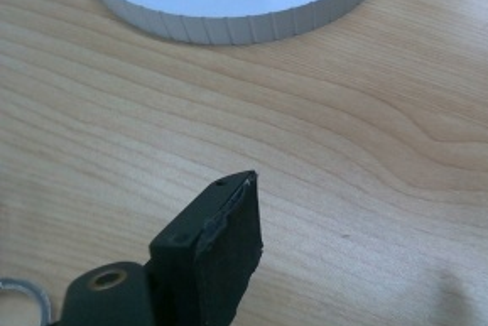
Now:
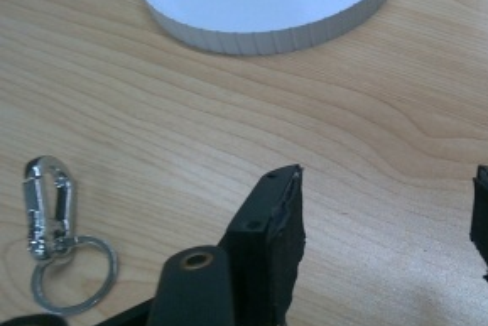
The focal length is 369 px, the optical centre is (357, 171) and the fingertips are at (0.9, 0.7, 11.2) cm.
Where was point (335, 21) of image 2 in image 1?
[321, 6]
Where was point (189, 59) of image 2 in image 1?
[147, 49]
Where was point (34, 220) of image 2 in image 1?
out of view
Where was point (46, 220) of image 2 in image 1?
out of view
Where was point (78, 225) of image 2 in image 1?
[2, 263]
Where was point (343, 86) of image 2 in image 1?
[334, 82]
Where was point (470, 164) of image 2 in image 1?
[485, 173]
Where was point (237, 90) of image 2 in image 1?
[207, 86]
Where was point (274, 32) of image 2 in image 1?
[251, 18]
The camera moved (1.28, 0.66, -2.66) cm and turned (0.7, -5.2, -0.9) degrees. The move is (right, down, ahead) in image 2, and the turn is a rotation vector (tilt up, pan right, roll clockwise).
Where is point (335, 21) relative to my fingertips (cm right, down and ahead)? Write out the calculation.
In image 1: (321, 6)
Lens distortion: small
With the camera's turn undone = (321, 6) rotated by (-0.7, 5.2, 0.9) degrees = (357, 12)
Shift in x = 357 - 335 = 22 px
Pixels from centre = 357 - 357 = 0 px
Depth = (focal length · move right - pixels from centre · move ahead) / shift = (369 · 1.28 - 0 · (-2.66)) / 22 = (472.32 - 0) / 22 = 472.32 / 22 = 21.5 cm
Right of the camera = (x - centre x) · depth / focal length = (335 - 357) · 21.5 / 369 = -1.3 cm
Down from the camera = (y - centre y) · depth / focal length = (21 - 171) · 21.5 / 369 = -8.7 cm
Offset = (right, down, depth) - fingertips = (-1.3, -8.7, 21.5) - (0.9, 0.7, 11.2) = (-2.2, -9.4, 10.3) cm
Is that point where the fingertips would close? no
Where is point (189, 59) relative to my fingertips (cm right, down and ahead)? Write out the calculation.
In image 1: (147, 49)
Lens distortion: small
With the camera's turn undone = (147, 49) rotated by (-0.7, 5.2, 0.9) degrees = (192, 56)
Shift in x = 192 - 189 = 3 px, too small to triangulate
Depth by eye ≈ 20.8 cm
Right of the camera = (x - centre x) · depth / focal length = (189 - 357) · 20.8 / 369 = -9.5 cm
Down from the camera = (y - centre y) · depth / focal length = (59 - 171) · 20.8 / 369 = -6.3 cm
Offset = (right, down, depth) - fingertips = (-9.5, -6.3, 20.8) - (0.9, 0.7, 11.2) = (-10.4, -7.0, 9.6) cm
Is that point where the fingertips would close? no
